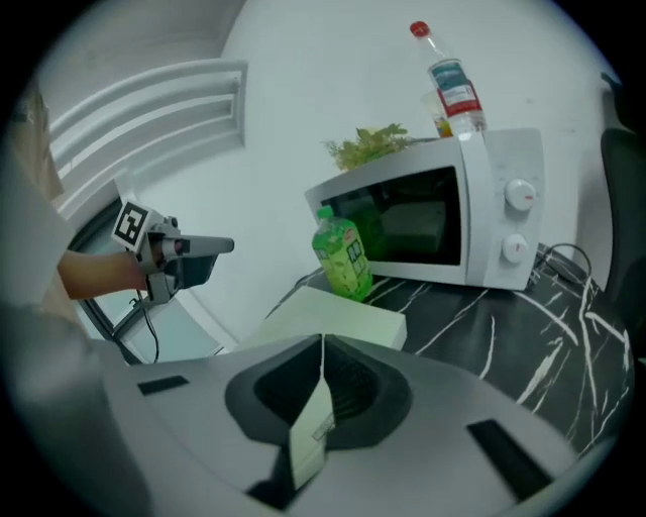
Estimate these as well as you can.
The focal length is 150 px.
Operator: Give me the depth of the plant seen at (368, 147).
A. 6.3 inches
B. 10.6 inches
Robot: B.
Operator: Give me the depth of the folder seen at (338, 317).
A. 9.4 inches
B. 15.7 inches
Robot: A.
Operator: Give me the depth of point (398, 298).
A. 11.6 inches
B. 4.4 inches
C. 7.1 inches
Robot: A.
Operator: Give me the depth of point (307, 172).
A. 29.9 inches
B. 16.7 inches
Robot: A.
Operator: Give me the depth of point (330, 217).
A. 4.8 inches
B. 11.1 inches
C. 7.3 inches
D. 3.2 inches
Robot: B.
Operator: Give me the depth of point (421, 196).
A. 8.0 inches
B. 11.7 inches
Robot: A.
